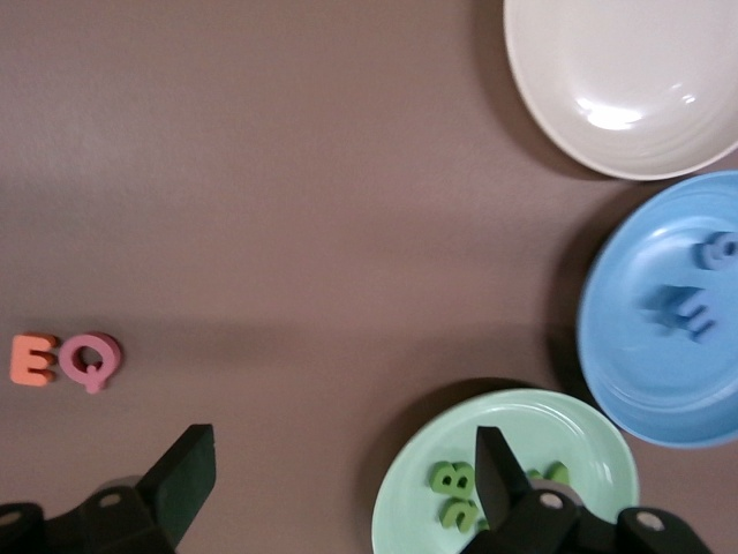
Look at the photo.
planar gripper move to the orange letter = 200 millimeters left, then 5 millimeters up
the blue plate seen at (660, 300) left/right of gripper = right
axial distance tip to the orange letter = 110 millimeters
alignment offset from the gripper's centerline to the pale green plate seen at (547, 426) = 140 millimeters right, then 60 millimeters down
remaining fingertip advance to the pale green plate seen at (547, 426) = 163 millimeters
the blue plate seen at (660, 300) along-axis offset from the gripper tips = 165 millimeters
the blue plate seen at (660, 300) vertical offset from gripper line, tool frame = 34 millimeters up
